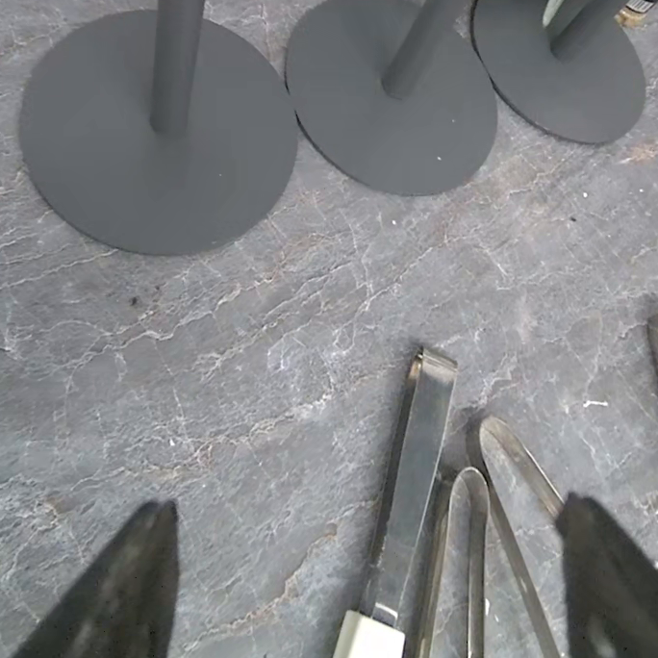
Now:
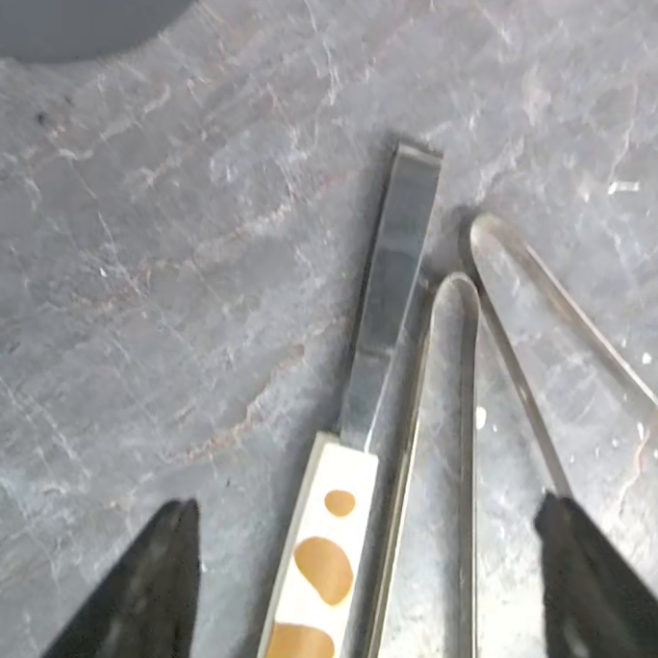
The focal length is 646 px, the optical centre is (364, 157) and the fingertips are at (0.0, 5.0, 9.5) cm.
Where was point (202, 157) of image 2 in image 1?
[261, 347]
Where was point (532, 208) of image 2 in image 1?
[524, 415]
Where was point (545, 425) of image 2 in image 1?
[544, 617]
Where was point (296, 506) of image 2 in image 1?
out of view
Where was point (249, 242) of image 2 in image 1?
[296, 425]
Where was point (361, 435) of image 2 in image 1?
[390, 611]
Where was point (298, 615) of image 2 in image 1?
out of view
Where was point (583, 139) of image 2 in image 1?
[562, 360]
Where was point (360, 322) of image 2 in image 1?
[390, 504]
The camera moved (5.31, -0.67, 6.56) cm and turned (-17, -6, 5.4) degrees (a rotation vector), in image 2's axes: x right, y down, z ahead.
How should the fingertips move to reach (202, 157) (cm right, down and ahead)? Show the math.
Same point in image 1: (261, 347)
Lens distortion: small
With the camera's turn undone = (261, 347) rotated by (17, 6, -5.4) degrees = (341, 155)
Parallax in x = 341 - 202 = 139 px
Pixels from centre = 341 - 364 = -23 px
Depth = (focal length * move right - pixels from centre * move ahead) / parallax = (646 * 5.31 - (-23) * 6.56) / 139 = (3430.26 - (-150.88)) / 139 = 3581.14 / 139 = 25.8 cm
Right of the camera = (x - centre x) * depth / focal length = (202 - 364) * 25.8 / 646 = -6.5 cm
Down from the camera = (y - centre y) * depth / focal length = (157 - 157) * 25.8 / 646 = 0.0 cm
From the fingertips = (right, down, depth) - fingertips = (-6.5, 0.0, 25.8) - (0.0, 5.0, 9.5) = (-6.5, -5.0, 16.3) cm
Would closing now pinch that exact spot? no
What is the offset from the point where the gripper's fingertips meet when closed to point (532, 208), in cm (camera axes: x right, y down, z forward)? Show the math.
Same point in image 1: (524, 415)
Lens distortion: small
With the camera's turn undone = (524, 415) rotated by (17, 6, -5.4) degrees = (599, 197)
Parallax in x = 599 - 532 = 67 px
Pixels from centre = 599 - 364 = 235 px
Depth = (focal length * move right - pixels from centre * move ahead) / parallax = (646 * 5.31 - 235 * 6.56) / 67 = (3430.26 - 1541.6) / 67 = 1888.66 / 67 = 28.2 cm
Right of the camera = (x - centre x) * depth / focal length = (532 - 364) * 28.2 / 646 = 7.3 cm
Down from the camera = (y - centre y) * depth / focal length = (208 - 157) * 28.2 / 646 = 2.2 cm
From the fingertips = (right, down, depth) - fingertips = (7.3, 2.2, 28.2) - (0.0, 5.0, 9.5) = (7.3, -2.8, 18.7) cm
Would closing now pinch that exact spot? no
